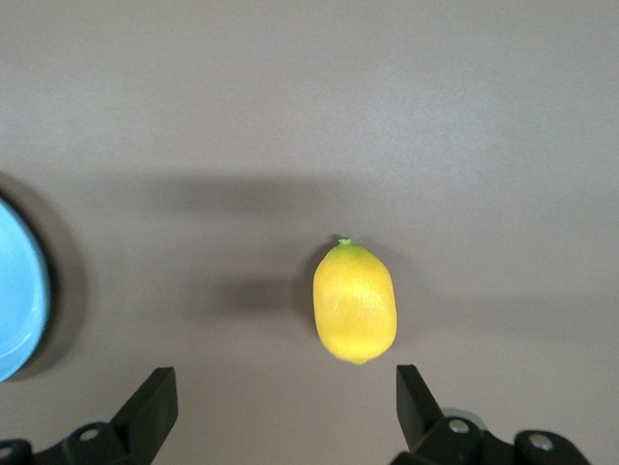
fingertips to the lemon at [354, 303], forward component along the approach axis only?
About 82 mm

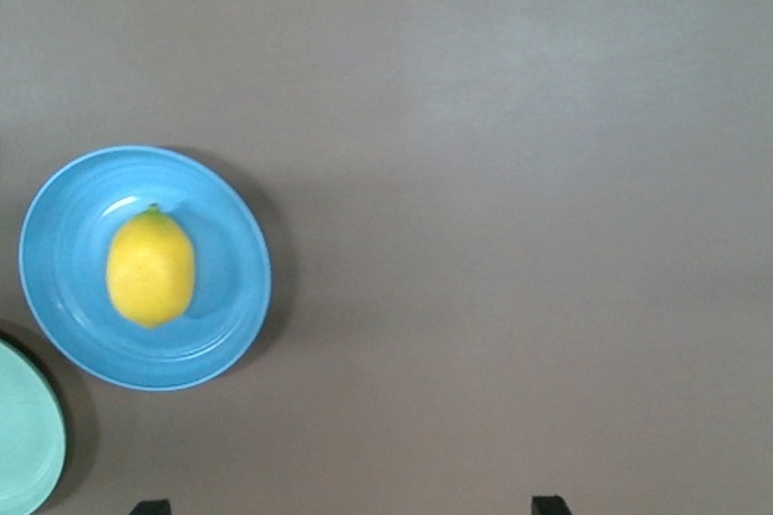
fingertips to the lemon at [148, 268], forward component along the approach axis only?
About 284 mm

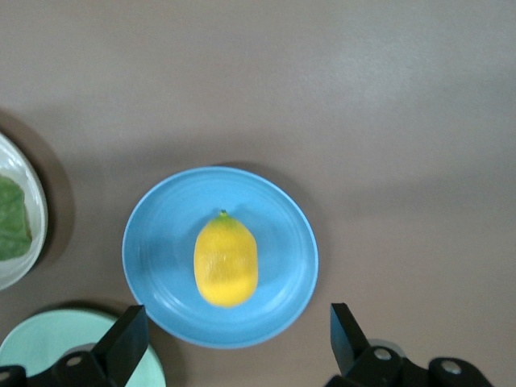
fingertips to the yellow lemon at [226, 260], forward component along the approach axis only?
About 111 mm

